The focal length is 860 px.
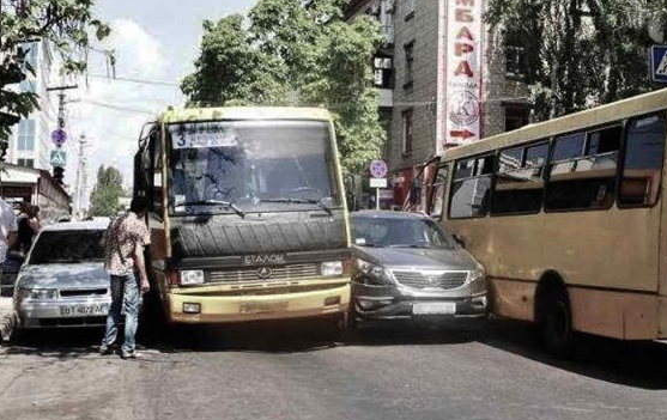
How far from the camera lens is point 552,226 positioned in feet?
31.5

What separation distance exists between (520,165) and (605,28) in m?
17.2

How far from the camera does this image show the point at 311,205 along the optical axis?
9.86 meters

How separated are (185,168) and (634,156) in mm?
4882

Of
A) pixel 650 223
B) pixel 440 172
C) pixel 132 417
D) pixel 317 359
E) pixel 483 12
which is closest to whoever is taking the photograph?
pixel 132 417

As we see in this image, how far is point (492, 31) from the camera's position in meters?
31.6

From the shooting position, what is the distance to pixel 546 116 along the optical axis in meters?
27.5

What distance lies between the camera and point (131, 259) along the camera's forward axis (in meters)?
9.60

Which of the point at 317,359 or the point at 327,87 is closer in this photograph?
the point at 317,359

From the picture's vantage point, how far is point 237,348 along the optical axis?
398 inches

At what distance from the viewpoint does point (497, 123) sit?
32867 millimetres

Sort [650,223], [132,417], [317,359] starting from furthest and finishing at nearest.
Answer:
[317,359] > [650,223] > [132,417]

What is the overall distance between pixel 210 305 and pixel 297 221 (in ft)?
4.41

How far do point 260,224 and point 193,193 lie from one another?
2.84 ft

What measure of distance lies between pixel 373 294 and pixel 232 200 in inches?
80.9

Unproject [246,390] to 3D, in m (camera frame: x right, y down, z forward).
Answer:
(-0.75, 1.55, 7.39)

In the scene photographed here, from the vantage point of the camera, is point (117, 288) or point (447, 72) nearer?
point (117, 288)

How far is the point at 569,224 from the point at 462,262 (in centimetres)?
192

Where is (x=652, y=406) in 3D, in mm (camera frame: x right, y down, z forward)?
(2565, 1581, 6910)

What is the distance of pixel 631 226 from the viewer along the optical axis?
7952 millimetres

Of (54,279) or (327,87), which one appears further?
(327,87)

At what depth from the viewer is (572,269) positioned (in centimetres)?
909

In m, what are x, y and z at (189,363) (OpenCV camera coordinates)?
(-1.51, 1.61, 9.01)
